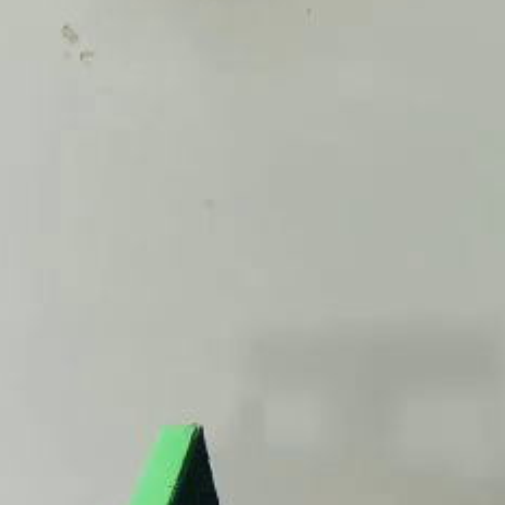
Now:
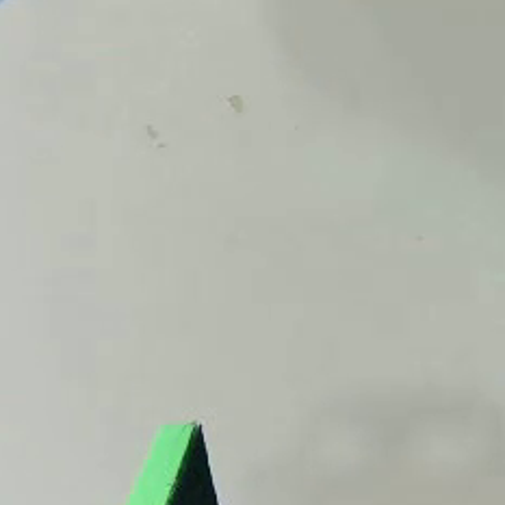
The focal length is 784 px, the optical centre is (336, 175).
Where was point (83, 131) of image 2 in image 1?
out of view
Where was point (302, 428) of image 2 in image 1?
out of view
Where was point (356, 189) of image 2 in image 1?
[422, 103]
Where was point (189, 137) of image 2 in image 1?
[136, 33]
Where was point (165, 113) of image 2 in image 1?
out of view
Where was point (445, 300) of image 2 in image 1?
out of view
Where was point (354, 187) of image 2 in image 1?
[418, 99]
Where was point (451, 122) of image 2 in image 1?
out of view
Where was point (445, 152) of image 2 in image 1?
out of view
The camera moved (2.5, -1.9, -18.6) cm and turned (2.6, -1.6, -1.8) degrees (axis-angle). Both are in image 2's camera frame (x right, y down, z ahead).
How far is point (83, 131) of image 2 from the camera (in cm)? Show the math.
In image 1: out of view, so can't triangulate
Depth by eye ≈ 49.2 cm
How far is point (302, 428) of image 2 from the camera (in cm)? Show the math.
In image 1: out of view, so can't triangulate
Depth by eye ≈ 42.0 cm
